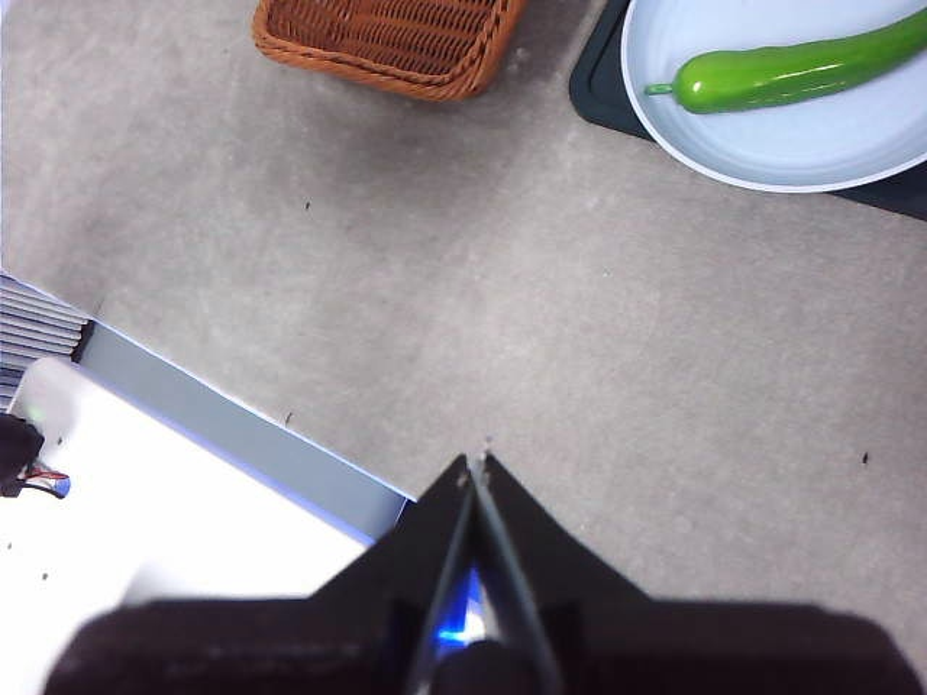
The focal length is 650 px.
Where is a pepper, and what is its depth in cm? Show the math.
Pixel: (771, 76)
Edges: (784, 47), (796, 102)
Apparent span = √((796 − 784)² + (102 − 47)²) = 56 px
Actual span ≈ 2.9 cm
Distance from the camera = focal length × actual span ÷ apparent span = 650 × 2.9 ÷ 56 = 33.7 cm
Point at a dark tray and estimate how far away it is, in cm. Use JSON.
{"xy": [597, 86], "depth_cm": 41.0}
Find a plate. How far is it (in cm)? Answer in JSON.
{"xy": [858, 136], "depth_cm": 34.6}
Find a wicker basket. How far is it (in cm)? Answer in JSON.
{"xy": [426, 49], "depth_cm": 44.8}
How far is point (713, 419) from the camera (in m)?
0.350
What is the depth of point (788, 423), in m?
0.337
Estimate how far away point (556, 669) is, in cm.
6.7
